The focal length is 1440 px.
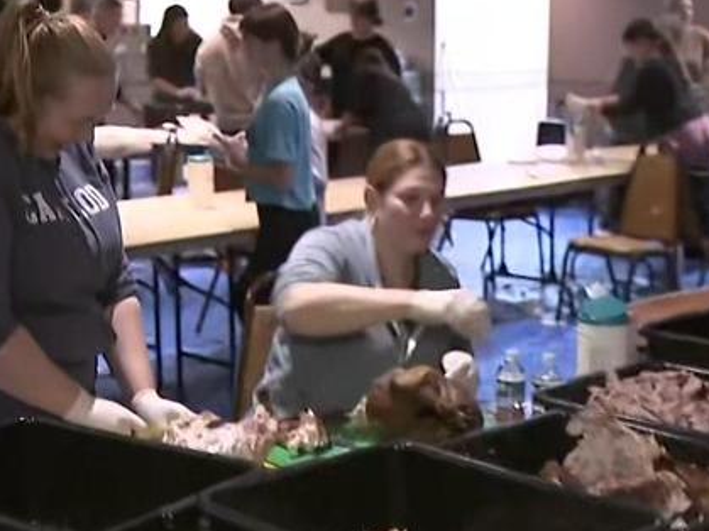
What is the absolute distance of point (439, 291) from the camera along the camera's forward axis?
266cm

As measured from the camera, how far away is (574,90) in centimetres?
1139

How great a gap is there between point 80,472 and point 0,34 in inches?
25.6

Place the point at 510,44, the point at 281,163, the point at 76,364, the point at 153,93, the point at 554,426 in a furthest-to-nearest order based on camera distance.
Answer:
the point at 510,44, the point at 153,93, the point at 281,163, the point at 76,364, the point at 554,426

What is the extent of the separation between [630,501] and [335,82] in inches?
257

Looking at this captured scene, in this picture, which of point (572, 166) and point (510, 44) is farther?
point (510, 44)

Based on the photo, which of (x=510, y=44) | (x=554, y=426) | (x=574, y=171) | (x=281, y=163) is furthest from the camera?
(x=510, y=44)

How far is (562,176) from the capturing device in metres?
6.50

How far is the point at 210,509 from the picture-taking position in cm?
145

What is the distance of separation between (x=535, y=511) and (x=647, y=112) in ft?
18.4

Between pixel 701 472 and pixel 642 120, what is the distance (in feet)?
18.3

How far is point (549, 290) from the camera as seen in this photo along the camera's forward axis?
23.6ft

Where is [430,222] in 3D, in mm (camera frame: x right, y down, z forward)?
(140, -80, 2648)

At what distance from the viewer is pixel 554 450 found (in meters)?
1.86

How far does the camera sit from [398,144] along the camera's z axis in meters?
2.65

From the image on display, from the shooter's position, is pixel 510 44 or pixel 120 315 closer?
pixel 120 315

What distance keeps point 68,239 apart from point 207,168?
11.3ft

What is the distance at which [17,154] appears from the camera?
81.1 inches

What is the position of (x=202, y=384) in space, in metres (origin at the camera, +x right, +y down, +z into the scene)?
(-0.58, 0.45, 5.57)

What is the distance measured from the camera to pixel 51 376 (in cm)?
205

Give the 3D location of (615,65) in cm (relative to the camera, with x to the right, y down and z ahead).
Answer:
(202, -155, 1105)

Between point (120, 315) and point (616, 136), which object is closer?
point (120, 315)

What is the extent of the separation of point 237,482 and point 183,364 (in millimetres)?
4317
